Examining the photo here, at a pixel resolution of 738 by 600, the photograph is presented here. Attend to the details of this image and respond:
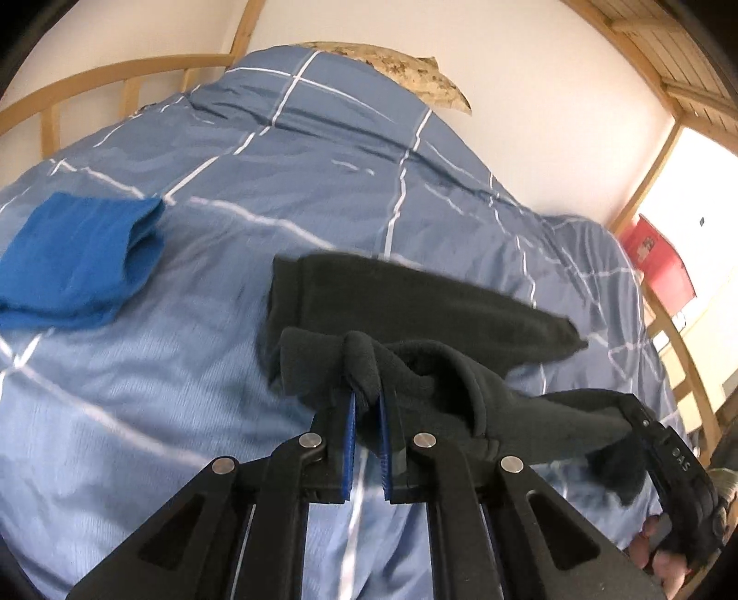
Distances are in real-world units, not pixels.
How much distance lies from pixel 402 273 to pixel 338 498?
270 mm

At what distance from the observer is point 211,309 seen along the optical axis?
0.24 metres

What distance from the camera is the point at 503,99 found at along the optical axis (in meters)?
0.74

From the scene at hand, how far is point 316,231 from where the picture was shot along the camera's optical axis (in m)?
0.35

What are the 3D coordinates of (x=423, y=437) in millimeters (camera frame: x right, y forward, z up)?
(17, 77, -37)

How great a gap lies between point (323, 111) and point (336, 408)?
2.190 ft

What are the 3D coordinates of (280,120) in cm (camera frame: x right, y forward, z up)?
(-20.0, 52.3, 44.5)

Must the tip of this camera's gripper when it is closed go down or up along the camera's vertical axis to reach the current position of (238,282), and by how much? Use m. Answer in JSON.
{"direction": "up", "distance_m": 0.067}

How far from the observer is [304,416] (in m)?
0.21

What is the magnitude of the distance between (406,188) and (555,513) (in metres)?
0.56

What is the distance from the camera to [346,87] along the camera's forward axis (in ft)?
1.67

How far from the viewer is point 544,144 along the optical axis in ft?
2.68

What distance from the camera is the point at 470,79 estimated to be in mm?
722

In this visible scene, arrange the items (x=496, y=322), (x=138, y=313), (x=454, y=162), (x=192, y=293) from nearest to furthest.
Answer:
(x=138, y=313) < (x=192, y=293) < (x=496, y=322) < (x=454, y=162)

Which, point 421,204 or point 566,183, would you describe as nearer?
point 421,204

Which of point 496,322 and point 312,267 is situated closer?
point 312,267

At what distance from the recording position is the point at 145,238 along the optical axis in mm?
211

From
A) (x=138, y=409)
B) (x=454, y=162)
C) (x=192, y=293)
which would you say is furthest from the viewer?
(x=454, y=162)

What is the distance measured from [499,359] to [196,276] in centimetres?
36.0

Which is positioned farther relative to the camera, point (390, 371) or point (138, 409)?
point (138, 409)

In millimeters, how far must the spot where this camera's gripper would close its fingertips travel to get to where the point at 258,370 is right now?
130

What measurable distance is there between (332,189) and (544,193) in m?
1.02

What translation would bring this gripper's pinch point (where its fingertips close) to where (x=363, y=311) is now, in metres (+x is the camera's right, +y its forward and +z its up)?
(-0.003, 0.148, 0.037)

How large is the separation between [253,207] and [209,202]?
0.06m

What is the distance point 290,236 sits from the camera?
13.17 inches

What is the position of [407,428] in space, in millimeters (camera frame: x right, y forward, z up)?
(13, 86, -37)

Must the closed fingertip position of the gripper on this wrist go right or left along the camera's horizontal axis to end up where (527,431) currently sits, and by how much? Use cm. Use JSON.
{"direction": "right", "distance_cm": 9.1}
